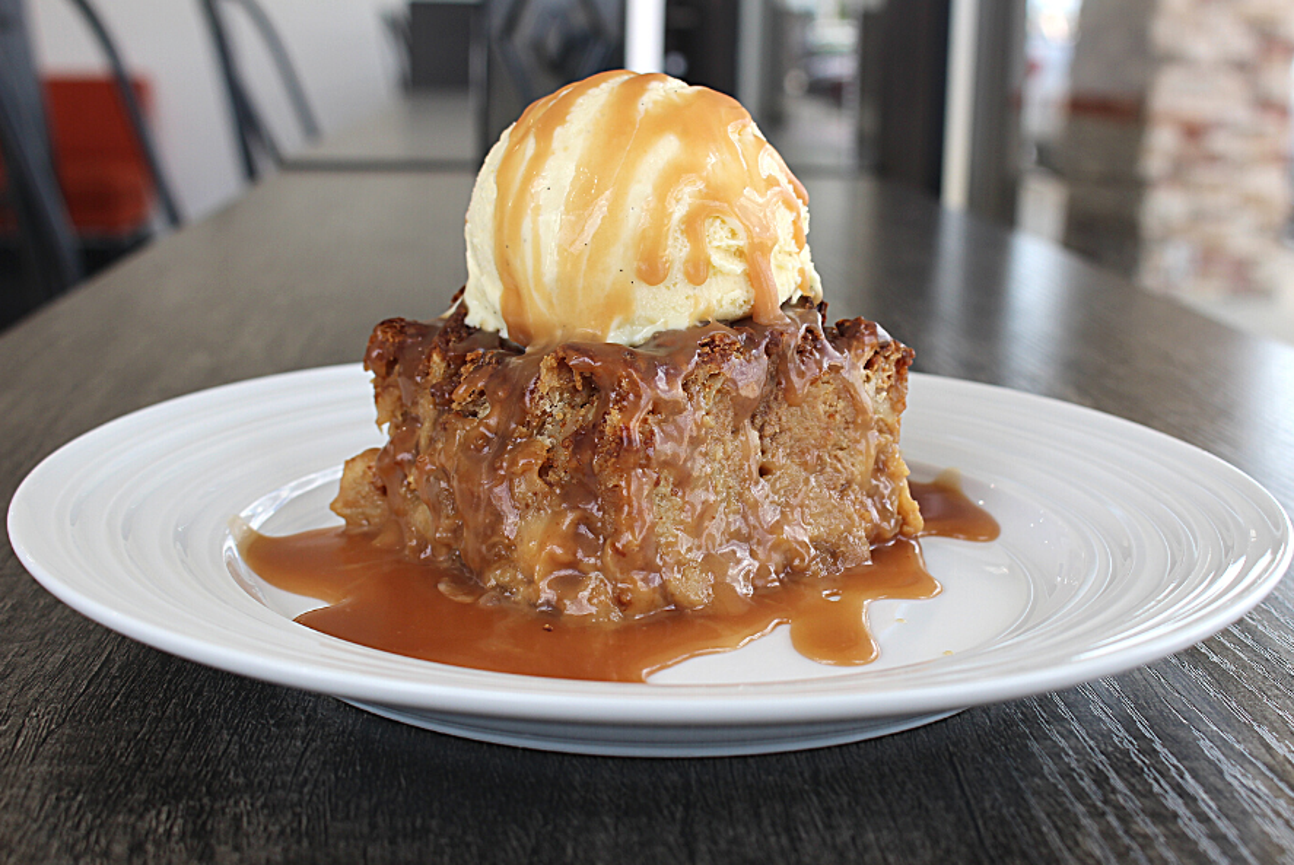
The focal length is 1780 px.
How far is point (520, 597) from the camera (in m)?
0.31
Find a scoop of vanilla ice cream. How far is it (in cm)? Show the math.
Position in the image: (633, 218)
Edges: (467, 232), (806, 200)
Span in the image = √((806 − 467)² + (232 − 200)²) = 341 px
Actual span ≈ 6.2 cm
Distance from the camera = focal length × actual span / span in the image = 1780 × 6.2 / 341 = 32.4 cm
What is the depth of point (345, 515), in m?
0.34
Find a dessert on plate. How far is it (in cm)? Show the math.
Position in the image: (635, 374)
Edges: (600, 619), (679, 85)
Span in the image = √((679 − 600)² + (619 − 85)²) = 540 px
Actual span ≈ 9.8 cm
Distance from the camera = focal length × actual span / span in the image = 1780 × 9.8 / 540 = 32.3 cm
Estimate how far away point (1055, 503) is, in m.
0.34
